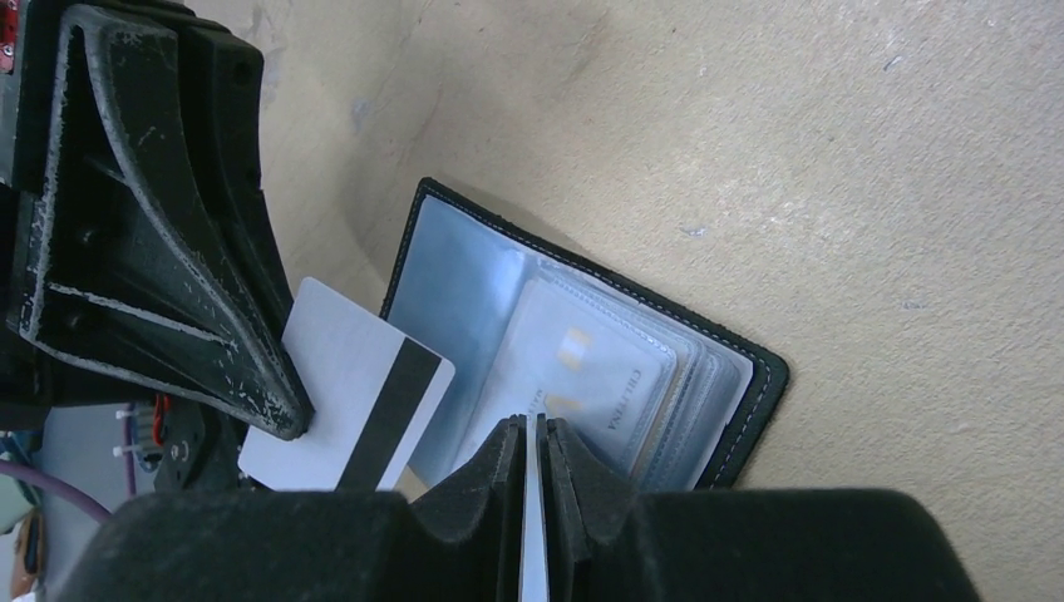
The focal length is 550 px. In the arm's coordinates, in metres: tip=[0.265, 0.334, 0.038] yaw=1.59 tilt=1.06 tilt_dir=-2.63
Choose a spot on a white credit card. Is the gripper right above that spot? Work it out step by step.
White credit card: at (374, 379)
Spot straight below the gripper: (532, 441)
Error right in the image ≈ -0.050 m
Error up in the image ≈ 0.017 m
Image right, in the arm's axes = (cos(yaw), sin(yaw)) = (cos(1.59), sin(1.59)) = (-0.019, 1.000)
Image up, in the arm's axes = (-sin(yaw), cos(yaw)) = (-1.000, -0.019)
Move = error right × image right + error up × image up = -0.050 × (-0.019, 1.000) + 0.017 × (-1.000, -0.019) = (-0.016, -0.050) m
New position = tip + move = (0.265, 0.334) + (-0.016, -0.050) = (0.249, 0.284) m
Length of the move = √((-0.016)² + (-0.050)²) = 0.052 m
Lined up (within 0.02 m)? 0.052 ≥ 0.02, so no
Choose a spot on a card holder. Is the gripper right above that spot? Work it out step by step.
Card holder: at (570, 345)
Spot straight below the gripper: (532, 441)
Error right in the image ≈ 0.005 m
Error up in the image ≈ 0.026 m
Image right, in the arm's axes = (cos(yaw), sin(yaw)) = (cos(1.59), sin(1.59)) = (-0.019, 1.000)
Image up, in the arm's axes = (-sin(yaw), cos(yaw)) = (-1.000, -0.019)
Move = error right × image right + error up × image up = 0.005 × (-0.019, 1.000) + 0.026 × (-1.000, -0.019) = (-0.026, 0.005) m
New position = tip + move = (0.265, 0.334) + (-0.026, 0.005) = (0.239, 0.339) m
Length of the move = √((-0.026)² + 0.005²) = 0.026 m
Lined up (within 0.02 m)? 0.026 ≥ 0.02, so no
